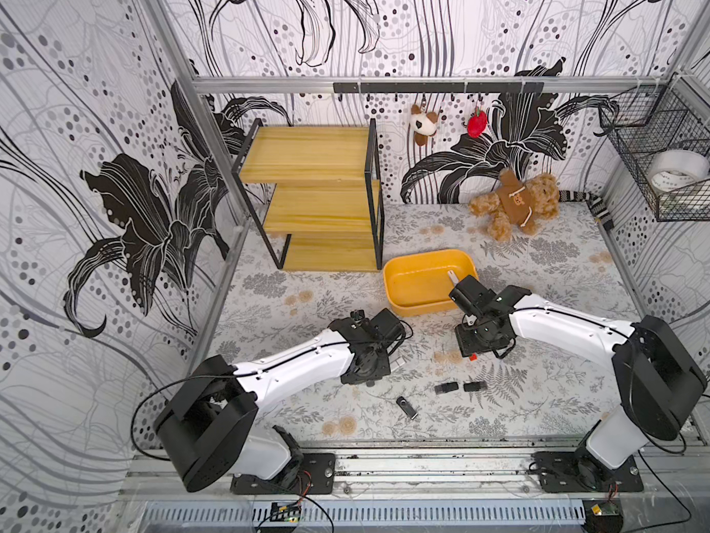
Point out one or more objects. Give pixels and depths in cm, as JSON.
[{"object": "black usb drive clear cap", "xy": [441, 388], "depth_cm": 86.0}, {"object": "black silver swivel usb drive", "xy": [409, 411], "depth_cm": 82.5}, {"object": "black connector box", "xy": [604, 516], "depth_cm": 72.5}, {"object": "hanging brown white plush", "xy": [423, 125], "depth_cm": 96.2}, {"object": "white tape roll", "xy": [678, 168], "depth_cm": 74.1}, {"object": "white slotted cable duct", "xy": [419, 512], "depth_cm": 71.6}]
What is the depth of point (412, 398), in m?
0.85
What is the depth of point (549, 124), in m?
1.06
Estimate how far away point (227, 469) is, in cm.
46.6
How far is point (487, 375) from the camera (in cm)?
87.9
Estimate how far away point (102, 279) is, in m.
0.69
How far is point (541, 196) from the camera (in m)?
1.12
